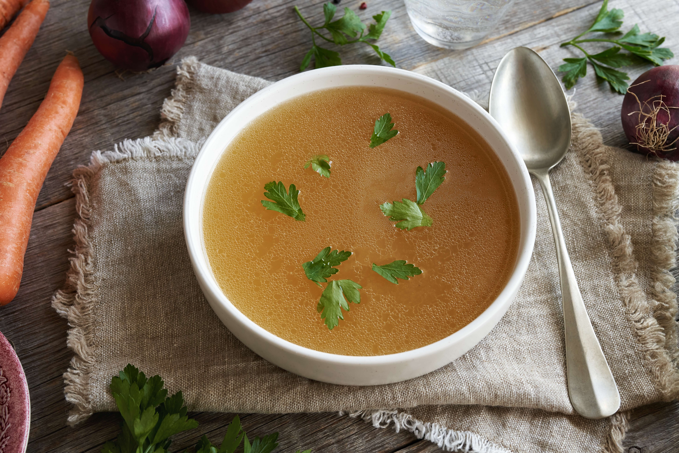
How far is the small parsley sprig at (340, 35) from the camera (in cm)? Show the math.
Edges: (296, 12), (390, 12)
Actual size across the view ≈ 5.5 cm
Apparent size = 390 − 296 = 94 px
Focal length ≈ 940 px
Distance from the camera = focal length × actual size / apparent size = 940 × 5.5 / 94 = 55.0 cm
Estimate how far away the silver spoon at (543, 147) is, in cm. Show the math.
Edges: (512, 48), (613, 411)
Actual size across the view ≈ 19.3 cm
Apparent size = √((613 − 512)² + (411 − 48)²) = 377 px
Distance from the camera = focal length × actual size / apparent size = 940 × 19.3 / 377 = 48.1 cm
